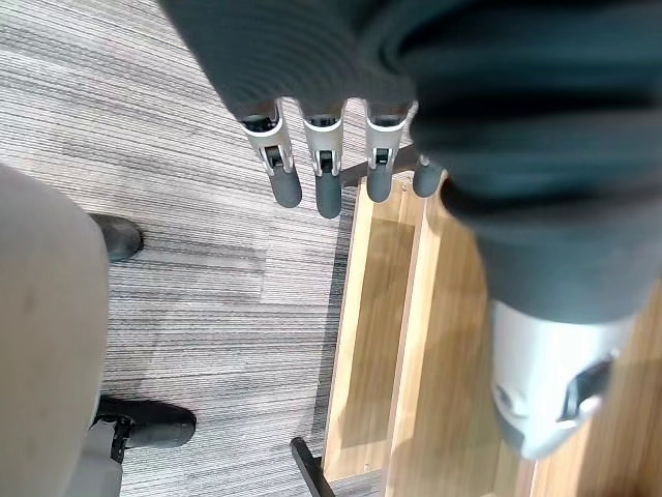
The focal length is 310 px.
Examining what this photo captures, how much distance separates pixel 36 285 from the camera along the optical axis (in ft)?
0.426

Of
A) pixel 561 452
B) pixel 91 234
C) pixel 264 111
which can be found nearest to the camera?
pixel 264 111

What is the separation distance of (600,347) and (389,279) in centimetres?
50.8

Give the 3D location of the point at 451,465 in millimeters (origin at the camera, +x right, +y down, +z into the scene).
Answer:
(148, 275, 412)

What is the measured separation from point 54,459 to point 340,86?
7.45 inches

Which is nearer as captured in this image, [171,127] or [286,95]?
[286,95]

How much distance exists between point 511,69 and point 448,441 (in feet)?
1.533

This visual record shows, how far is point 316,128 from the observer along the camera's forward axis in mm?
116

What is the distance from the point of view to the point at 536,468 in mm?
232

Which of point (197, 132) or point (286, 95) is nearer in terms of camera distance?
point (286, 95)

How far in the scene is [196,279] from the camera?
1.709 ft

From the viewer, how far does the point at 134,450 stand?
50.7 cm

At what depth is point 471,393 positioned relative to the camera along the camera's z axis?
1.371 feet

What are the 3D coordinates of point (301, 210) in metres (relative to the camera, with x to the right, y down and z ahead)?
(-0.072, -0.089, 0.590)

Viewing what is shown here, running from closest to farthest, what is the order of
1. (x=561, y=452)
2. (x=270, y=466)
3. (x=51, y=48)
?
(x=561, y=452) < (x=51, y=48) < (x=270, y=466)

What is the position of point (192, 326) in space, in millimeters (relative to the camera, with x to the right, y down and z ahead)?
(-248, 117, 526)

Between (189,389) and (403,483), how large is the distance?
371mm

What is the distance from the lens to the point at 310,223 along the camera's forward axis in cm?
60.1

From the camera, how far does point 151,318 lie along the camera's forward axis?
1.633ft

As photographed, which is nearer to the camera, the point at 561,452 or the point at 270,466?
the point at 561,452

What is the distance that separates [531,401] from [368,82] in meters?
0.080

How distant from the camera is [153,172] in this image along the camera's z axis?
0.482m

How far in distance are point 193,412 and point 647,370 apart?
619 millimetres
